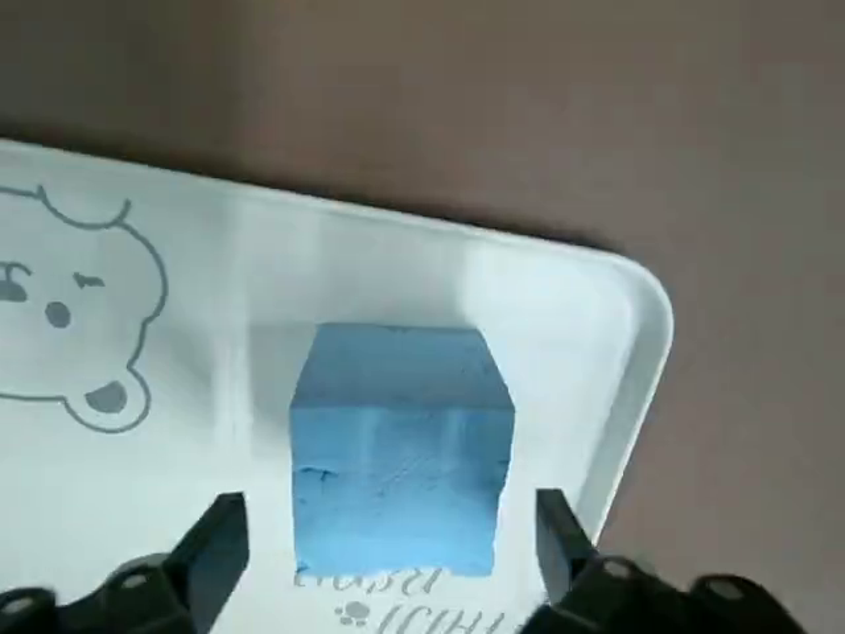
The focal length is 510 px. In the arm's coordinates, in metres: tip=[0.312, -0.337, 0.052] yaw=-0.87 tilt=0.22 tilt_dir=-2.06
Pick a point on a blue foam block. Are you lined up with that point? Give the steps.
Blue foam block: pixel (400, 443)
Going straight down, the gripper lands at: (395, 484)
Error right in the picture ≈ 0.002 m
Error up in the picture ≈ 0.015 m
Picture right, in the arm's axes = (cos(yaw), sin(yaw)) = (cos(-0.87), sin(-0.87)) = (0.645, -0.764)
Picture up, in the arm's axes = (-sin(yaw), cos(yaw)) = (0.764, 0.645)
Move = error right × picture right + error up × picture up = 0.002 × (0.645, -0.764) + 0.015 × (0.764, 0.645) = (0.013, 0.008) m
Target = tip + move = (0.312, -0.337) + (0.013, 0.008) = (0.325, -0.329) m
Distance to move = √(0.013² + 0.008²) = 0.015 m
Lined up (within 0.02 m)? 0.015 < 0.02, so yes
